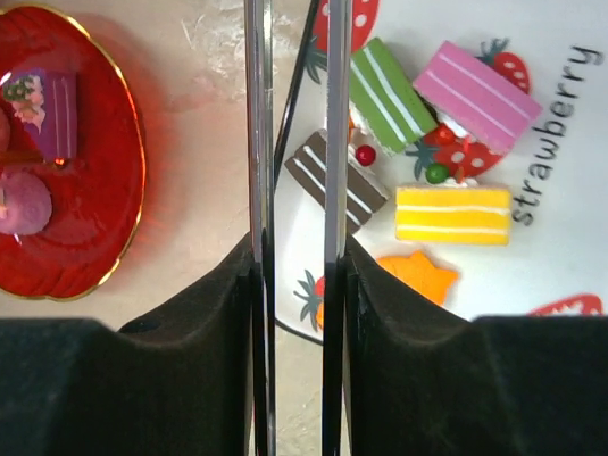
Input: Which direction, left or right, would a camera pan that heads away from the strawberry tray at column 556, row 11?
A. right
B. left
Output: B
Input: Because of the strawberry tray at column 556, row 11, which side of the frame is the risky lane, left or right?
A. left
B. right
Output: B
Input: Is the right half of the image free of the pink sweet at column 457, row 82?
A. yes
B. no
Output: B
